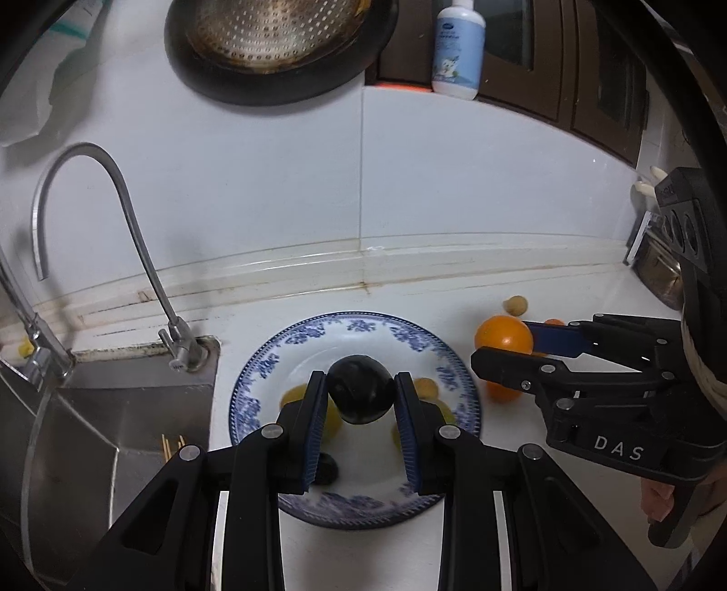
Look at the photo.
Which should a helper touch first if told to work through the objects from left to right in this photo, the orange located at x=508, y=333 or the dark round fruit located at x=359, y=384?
the dark round fruit
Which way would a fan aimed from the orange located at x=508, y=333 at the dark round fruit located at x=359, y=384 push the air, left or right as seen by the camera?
left
